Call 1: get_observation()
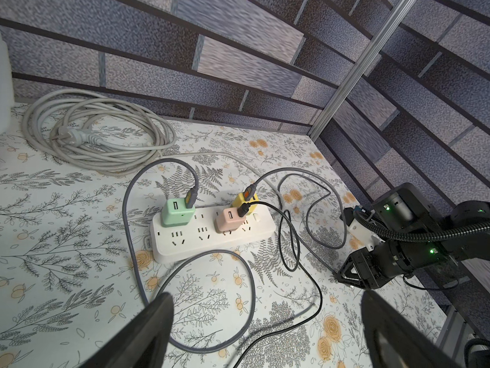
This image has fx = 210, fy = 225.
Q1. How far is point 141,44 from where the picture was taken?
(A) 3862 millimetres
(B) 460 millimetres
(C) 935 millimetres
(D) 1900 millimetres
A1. B

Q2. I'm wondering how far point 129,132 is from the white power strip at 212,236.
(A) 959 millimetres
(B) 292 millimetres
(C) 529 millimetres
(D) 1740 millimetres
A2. B

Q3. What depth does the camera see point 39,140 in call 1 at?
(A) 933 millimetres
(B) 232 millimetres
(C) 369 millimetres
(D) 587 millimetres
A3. C

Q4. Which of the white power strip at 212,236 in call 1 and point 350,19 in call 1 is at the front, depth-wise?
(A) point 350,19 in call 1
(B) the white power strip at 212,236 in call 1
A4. B

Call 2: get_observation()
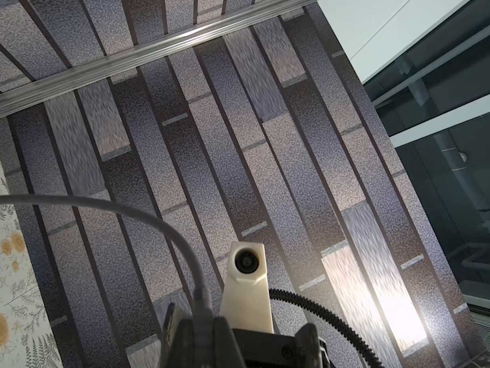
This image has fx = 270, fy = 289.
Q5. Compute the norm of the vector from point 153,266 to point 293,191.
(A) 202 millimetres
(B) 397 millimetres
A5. B

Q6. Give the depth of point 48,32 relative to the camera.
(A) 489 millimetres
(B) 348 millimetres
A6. A

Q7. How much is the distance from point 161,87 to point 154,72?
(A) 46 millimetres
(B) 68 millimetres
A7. A

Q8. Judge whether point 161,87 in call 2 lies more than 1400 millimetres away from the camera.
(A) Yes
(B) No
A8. B

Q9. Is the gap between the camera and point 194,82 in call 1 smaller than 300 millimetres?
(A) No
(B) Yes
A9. A

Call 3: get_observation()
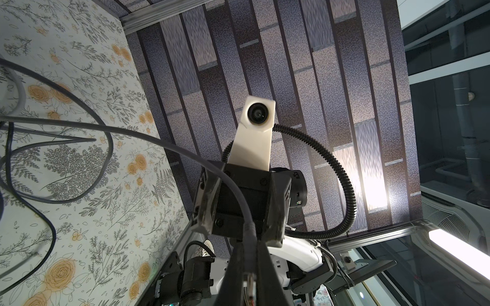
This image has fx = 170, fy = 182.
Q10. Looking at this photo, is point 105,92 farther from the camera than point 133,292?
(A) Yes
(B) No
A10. A

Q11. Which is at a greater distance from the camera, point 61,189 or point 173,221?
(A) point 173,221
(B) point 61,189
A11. A

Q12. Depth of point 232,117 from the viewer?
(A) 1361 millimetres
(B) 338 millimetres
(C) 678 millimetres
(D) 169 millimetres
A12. C

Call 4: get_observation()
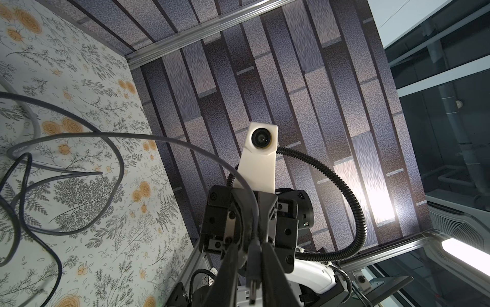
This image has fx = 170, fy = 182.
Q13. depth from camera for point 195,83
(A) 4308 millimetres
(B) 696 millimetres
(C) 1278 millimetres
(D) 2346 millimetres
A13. B

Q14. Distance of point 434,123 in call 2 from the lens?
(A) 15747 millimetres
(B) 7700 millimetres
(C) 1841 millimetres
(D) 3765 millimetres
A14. C

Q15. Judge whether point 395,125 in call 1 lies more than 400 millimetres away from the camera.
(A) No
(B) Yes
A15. B

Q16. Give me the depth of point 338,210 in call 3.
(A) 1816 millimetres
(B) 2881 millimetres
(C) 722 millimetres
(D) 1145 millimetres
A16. C

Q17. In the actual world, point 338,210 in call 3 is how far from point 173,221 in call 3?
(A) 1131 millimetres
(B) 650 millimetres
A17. B

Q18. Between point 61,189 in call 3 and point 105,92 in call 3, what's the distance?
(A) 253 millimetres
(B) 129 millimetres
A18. A

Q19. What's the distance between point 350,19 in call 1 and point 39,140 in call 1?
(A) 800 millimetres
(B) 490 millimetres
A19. A

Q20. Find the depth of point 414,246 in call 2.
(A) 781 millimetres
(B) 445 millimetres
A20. A

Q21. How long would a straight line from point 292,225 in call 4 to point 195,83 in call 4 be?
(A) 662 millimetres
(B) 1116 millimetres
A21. A

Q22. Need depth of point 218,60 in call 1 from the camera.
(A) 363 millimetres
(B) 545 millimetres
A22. B

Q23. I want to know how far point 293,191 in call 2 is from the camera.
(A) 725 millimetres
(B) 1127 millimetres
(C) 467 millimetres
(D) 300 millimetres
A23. A

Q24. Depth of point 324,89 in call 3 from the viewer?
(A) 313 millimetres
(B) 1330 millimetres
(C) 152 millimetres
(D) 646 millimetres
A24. D

